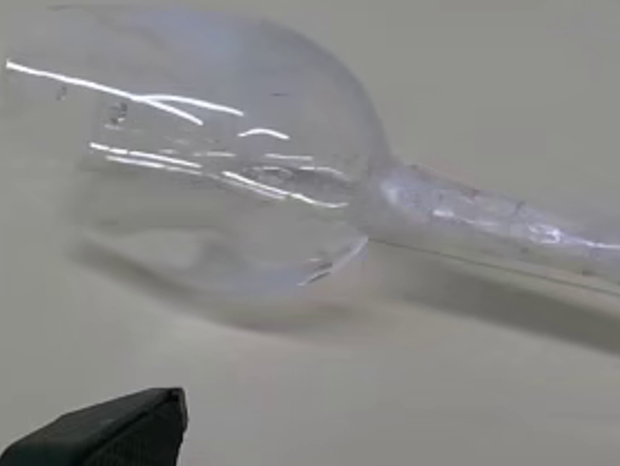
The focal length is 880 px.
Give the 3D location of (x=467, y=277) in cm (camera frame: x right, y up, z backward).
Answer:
(4.4, -1.2, -24.0)

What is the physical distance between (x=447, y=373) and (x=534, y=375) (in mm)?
22

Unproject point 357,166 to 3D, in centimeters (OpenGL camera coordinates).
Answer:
(1.3, 1.7, -23.5)

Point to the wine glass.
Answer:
[228,157]

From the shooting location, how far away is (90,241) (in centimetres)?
27.3

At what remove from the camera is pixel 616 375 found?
20.8 centimetres

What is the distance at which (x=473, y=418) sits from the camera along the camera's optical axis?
0.668 feet

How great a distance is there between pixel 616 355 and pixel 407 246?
0.220 ft

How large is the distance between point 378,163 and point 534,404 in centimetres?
7.8

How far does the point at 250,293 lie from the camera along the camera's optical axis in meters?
0.247

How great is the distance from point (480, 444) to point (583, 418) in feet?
0.084

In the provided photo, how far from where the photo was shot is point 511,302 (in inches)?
9.13

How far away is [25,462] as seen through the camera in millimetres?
74

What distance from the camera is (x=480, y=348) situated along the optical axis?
221mm

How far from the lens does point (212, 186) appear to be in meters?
0.247
